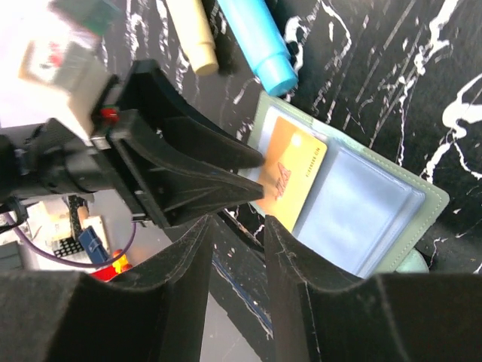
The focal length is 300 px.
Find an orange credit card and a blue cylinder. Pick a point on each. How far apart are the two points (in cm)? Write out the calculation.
Orange credit card: at (295, 154), depth ~ 23.1 cm
Blue cylinder: at (248, 16), depth ~ 22.0 cm
Gap across the image ~ 10.8 cm
Depth gap = 23.1 - 22.0 = 1.1 cm
Distance = sqrt(gap across the image**2 + depth gap**2) = sqrt(10.8**2 + 1.1**2) = 10.9 cm
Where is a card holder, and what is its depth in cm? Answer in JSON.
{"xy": [357, 180], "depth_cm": 19.7}
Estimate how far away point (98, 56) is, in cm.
55.9
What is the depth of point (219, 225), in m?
0.36
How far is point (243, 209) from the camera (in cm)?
31.3
